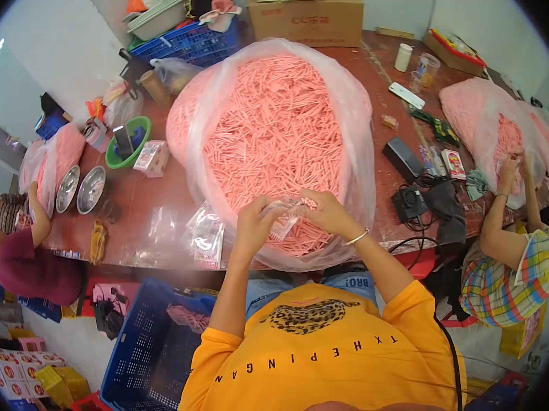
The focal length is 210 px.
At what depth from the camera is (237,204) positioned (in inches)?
19.64

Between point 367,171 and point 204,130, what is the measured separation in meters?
0.41

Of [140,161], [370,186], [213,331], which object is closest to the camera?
[213,331]

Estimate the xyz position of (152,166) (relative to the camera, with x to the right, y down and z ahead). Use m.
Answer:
(-0.376, -0.124, 0.568)

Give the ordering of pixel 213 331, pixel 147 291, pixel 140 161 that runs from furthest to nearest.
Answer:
pixel 147 291 > pixel 140 161 > pixel 213 331

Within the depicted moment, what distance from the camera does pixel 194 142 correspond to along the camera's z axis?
19.14 inches

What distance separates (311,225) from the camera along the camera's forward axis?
0.48 m

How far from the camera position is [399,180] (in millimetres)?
514

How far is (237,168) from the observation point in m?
0.52

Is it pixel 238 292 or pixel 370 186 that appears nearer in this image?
pixel 238 292

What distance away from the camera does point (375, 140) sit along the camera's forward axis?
563 millimetres

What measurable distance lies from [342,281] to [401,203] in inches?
11.40

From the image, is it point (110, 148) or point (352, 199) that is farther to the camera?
point (110, 148)

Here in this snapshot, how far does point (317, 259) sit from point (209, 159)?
353 mm

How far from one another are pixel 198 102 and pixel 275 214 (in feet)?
1.30

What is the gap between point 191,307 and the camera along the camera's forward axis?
773mm

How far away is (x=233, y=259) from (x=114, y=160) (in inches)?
24.28

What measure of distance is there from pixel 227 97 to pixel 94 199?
682mm

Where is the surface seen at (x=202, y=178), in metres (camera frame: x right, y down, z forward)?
(-0.180, -0.068, 0.503)

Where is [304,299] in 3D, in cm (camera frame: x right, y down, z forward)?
(6.5, 20.2, 41.6)

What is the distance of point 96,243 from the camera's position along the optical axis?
1.789 ft

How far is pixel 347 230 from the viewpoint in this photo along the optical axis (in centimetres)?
36.4
